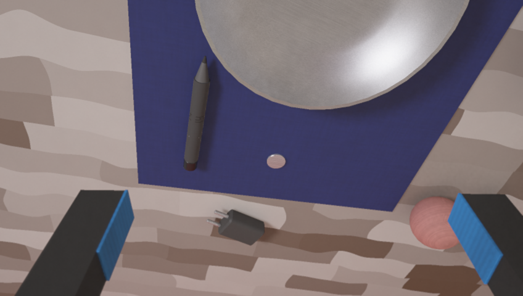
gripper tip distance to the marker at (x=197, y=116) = 23.6 cm.
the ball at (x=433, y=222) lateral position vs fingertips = Right by 16.8 cm.
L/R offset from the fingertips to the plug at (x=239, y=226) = Left by 3.4 cm.
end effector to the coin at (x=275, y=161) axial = 23.1 cm.
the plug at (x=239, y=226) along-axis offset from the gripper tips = 22.6 cm.
